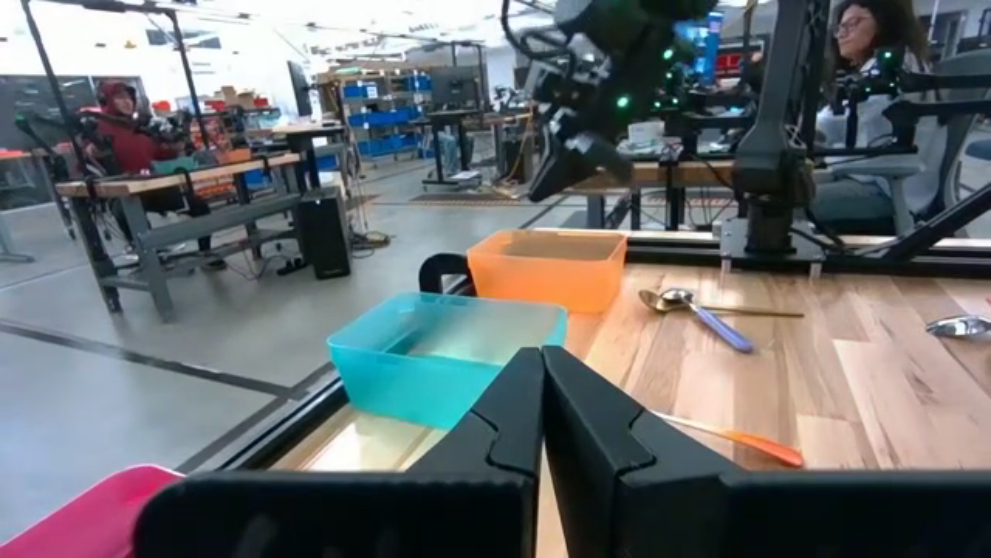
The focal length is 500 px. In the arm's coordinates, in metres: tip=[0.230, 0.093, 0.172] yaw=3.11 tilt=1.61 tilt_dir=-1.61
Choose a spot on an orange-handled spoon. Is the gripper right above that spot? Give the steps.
Orange-handled spoon: pixel (785, 454)
Going straight down, the gripper lands: below the image
Offset right in the image ≈ 0.168 m
Offset up in the image ≈ 0.186 m
Image right, in the arm's axes = (cos(yaw), sin(yaw)) = (cos(3.11), sin(3.11)) = (-1.000, 0.032)
Image up, in the arm's axes = (-sin(yaw), cos(yaw)) = (-0.032, -1.000)
Move = offset right * image right + offset up * image up = 0.168 * (-1.000, 0.032) + 0.186 * (-0.032, -1.000) = (-0.174, -0.181) m
Target = tip + move = (0.230, 0.093) + (-0.174, -0.181) = (0.056, -0.088) m
Length of the move = sqrt((-0.174)^2 + (-0.181)^2) = 0.251 m
Lined up (within 0.02 m)? 0.251 >= 0.02, so no
